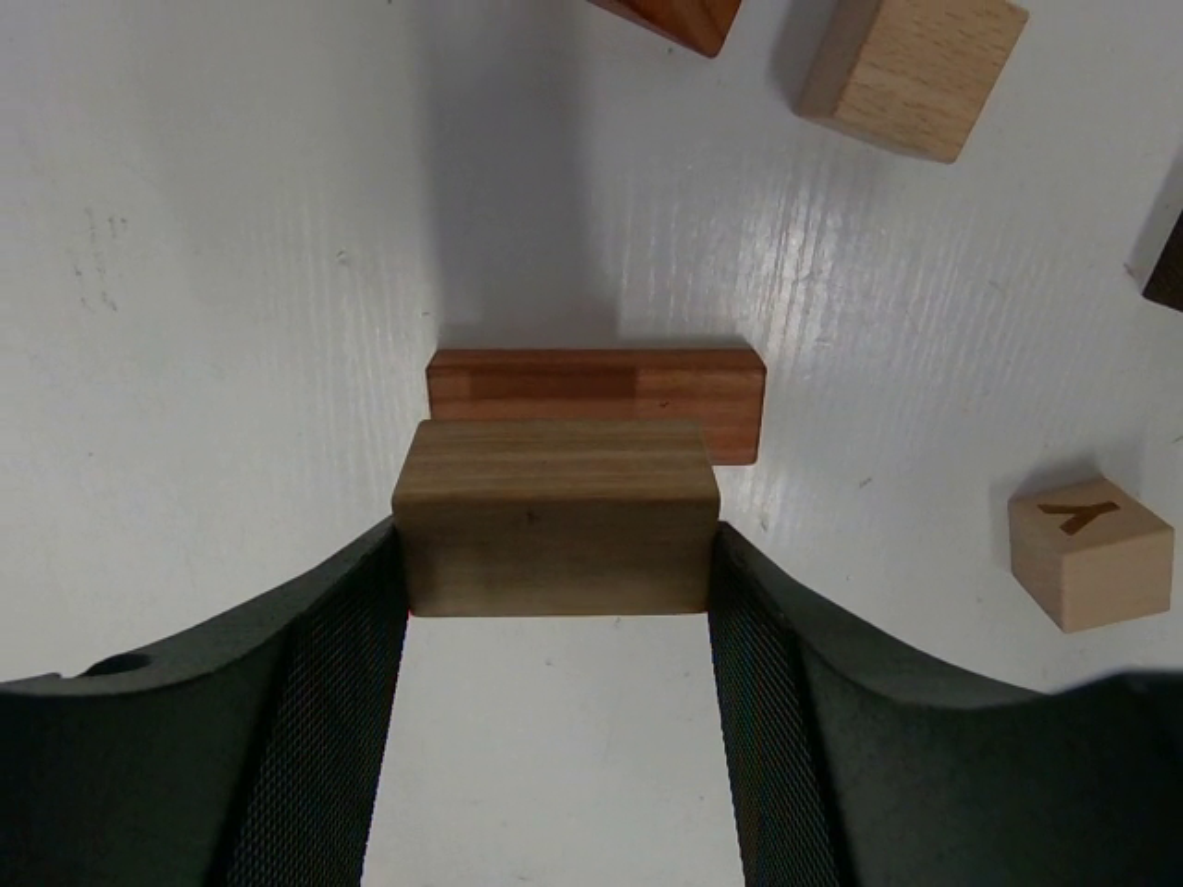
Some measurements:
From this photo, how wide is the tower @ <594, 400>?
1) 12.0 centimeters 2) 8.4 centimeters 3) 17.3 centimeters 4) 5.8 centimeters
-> 4
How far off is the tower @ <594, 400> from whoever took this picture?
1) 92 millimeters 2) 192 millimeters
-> 2
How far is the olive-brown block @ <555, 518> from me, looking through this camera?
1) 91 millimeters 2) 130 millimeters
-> 2
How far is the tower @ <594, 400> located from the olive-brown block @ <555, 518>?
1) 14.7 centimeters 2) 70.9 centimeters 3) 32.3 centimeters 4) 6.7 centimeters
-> 4
